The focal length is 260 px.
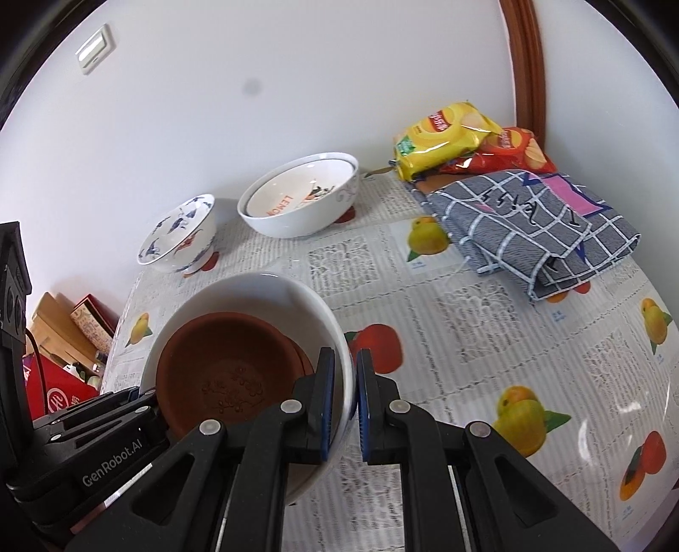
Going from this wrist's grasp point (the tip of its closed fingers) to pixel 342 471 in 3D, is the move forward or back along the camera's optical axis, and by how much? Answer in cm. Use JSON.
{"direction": "forward", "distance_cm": 4.7}

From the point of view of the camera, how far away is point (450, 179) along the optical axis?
37.9cm

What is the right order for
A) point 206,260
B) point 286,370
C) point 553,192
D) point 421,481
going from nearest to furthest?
1. point 421,481
2. point 286,370
3. point 553,192
4. point 206,260

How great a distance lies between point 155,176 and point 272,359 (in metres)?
0.523

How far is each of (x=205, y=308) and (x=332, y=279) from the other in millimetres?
187

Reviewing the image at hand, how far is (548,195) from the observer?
0.256m

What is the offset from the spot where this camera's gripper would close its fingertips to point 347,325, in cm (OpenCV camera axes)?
(0.1, 0.1, 13.8)

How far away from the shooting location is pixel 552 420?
14.8 cm

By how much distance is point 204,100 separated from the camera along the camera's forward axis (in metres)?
0.326

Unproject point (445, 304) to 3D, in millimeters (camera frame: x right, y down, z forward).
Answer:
(102, 16, 252)

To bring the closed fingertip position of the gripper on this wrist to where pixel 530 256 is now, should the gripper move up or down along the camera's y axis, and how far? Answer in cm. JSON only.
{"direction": "up", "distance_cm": 6.6}

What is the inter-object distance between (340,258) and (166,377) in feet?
0.847

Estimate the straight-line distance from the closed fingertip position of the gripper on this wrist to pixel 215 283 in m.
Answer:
0.087

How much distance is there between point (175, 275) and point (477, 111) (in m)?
0.605

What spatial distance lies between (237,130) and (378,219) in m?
0.312

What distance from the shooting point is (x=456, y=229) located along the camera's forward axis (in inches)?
10.87

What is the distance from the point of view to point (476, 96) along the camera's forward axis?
1.270 ft

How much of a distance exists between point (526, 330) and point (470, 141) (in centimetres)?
28.2

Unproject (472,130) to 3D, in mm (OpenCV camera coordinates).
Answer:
(189, -236, 303)

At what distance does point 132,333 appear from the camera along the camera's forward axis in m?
0.358

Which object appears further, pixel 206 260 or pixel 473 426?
pixel 206 260

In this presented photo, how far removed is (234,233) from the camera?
45.8 centimetres

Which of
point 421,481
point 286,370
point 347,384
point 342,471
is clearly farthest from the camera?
point 342,471

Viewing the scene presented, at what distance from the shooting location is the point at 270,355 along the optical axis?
0.121m

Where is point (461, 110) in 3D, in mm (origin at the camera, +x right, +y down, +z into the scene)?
(185, -285, 314)

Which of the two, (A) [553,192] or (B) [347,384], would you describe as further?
(A) [553,192]

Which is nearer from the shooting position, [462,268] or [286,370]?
[286,370]
